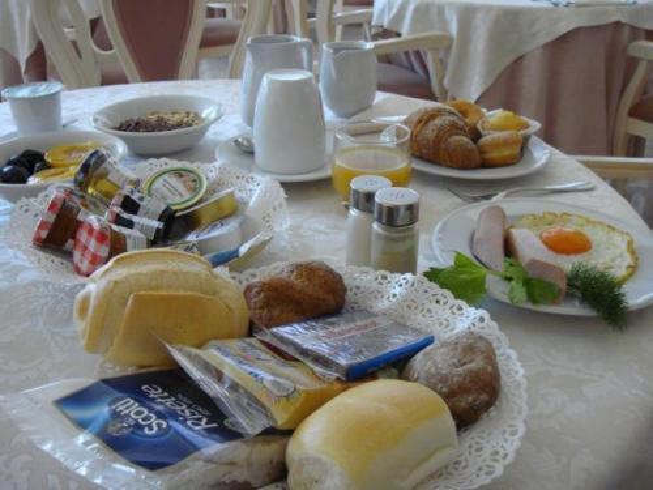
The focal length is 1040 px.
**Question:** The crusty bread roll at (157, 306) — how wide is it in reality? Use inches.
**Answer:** 2.9

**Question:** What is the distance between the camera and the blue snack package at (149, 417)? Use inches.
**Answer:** 22.5

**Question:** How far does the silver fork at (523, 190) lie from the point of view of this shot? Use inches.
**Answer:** 39.2

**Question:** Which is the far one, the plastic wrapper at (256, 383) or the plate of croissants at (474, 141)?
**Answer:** plate of croissants

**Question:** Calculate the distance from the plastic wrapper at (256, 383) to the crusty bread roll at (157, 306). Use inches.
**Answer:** 4.0

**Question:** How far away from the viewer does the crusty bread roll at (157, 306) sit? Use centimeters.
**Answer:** 64.9

